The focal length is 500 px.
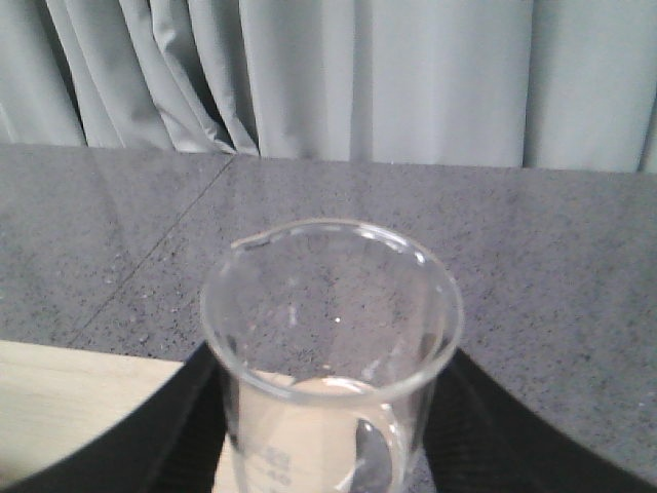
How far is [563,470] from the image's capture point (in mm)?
66

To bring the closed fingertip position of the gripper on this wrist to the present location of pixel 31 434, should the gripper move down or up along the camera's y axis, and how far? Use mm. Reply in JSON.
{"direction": "down", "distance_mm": 71}

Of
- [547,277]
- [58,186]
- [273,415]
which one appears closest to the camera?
[273,415]

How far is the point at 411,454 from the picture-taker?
128 mm

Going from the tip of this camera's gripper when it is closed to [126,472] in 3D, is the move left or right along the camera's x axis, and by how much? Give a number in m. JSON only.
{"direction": "left", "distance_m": 0.027}

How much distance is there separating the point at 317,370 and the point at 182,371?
48 millimetres

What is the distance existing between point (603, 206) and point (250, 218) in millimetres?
320

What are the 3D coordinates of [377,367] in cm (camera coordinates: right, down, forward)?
(1.2, 3.5, 13.3)

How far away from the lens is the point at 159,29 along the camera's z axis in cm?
50.2

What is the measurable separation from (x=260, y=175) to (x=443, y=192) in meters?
0.20

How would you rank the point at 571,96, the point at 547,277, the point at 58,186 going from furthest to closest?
the point at 58,186 > the point at 571,96 > the point at 547,277

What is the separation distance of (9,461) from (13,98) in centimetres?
51.8

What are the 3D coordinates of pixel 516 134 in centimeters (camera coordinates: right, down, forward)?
(18.8, -10.4, 51.5)

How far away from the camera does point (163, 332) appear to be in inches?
13.57

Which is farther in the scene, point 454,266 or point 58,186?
point 58,186

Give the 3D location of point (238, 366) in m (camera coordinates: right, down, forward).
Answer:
(-0.017, 0.023, 0.090)

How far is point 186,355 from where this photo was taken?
1.065 ft

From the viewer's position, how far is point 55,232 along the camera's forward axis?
45.9 cm

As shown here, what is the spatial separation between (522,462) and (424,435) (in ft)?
0.15

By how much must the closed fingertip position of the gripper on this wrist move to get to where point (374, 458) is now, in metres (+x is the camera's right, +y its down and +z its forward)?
(0.008, 0.017, -0.007)

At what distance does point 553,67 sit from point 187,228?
37.7cm

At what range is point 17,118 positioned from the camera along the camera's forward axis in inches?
24.98

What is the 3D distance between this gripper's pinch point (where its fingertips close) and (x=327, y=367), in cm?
1.9

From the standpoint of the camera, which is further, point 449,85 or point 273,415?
point 449,85

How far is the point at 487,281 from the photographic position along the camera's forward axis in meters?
0.38

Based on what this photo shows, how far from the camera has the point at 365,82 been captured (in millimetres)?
546

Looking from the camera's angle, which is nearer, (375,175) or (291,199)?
(291,199)
